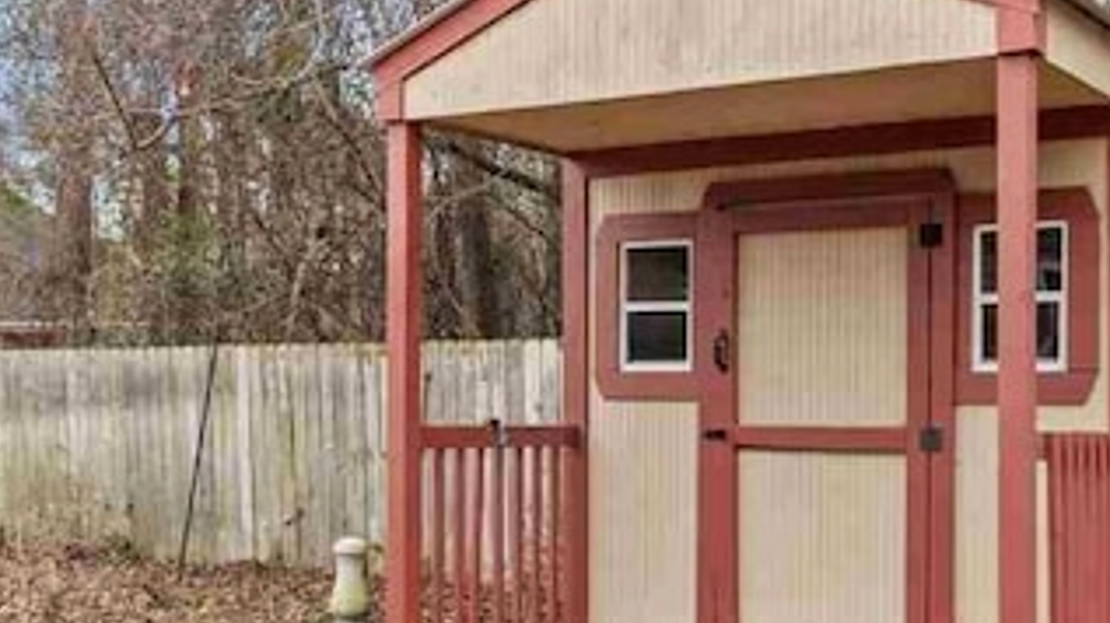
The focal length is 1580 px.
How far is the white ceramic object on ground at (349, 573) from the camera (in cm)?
730.1
